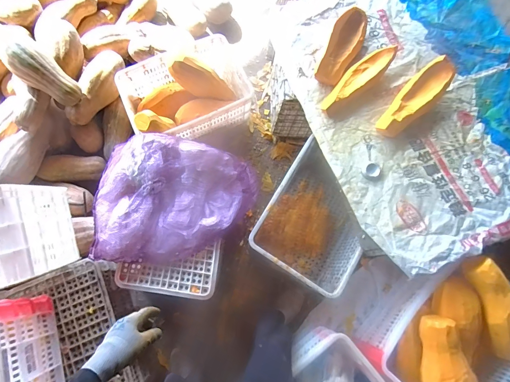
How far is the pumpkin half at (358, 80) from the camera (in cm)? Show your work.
Opposite edges: (320, 107), (397, 49)
Physical size ~ 34.8 cm
Size in the image = sqrt((397 - 320)**2 + (107 - 49)**2) = 96 px
Focal length ~ 290 px
Depth = focal length * physical size / size in the image = 290 * 34.8 / 96 = 105.1 cm
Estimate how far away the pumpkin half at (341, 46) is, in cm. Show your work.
Opposite edges: (360, 8), (327, 85)
Physical size ~ 30.6 cm
Size in the image = sqrt((360 - 327)**2 + (85 - 8)**2) = 84 px
Depth = focal length * physical size / size in the image = 290 * 30.6 / 84 = 105.6 cm
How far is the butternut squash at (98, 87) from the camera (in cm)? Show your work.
Opposite edges: (115, 52), (80, 125)
Physical size ~ 36.2 cm
Size in the image = sqrt((115 - 80)**2 + (125 - 52)**2) = 81 px
Depth = focal length * physical size / size in the image = 290 * 36.2 / 81 = 129.6 cm
